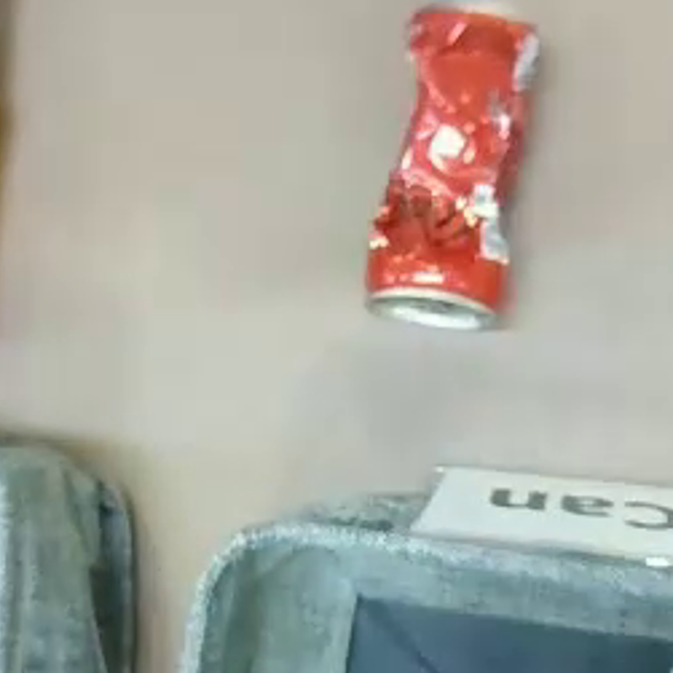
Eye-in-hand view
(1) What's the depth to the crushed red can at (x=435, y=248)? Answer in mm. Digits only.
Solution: 346
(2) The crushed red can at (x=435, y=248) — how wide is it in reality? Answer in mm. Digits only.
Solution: 44
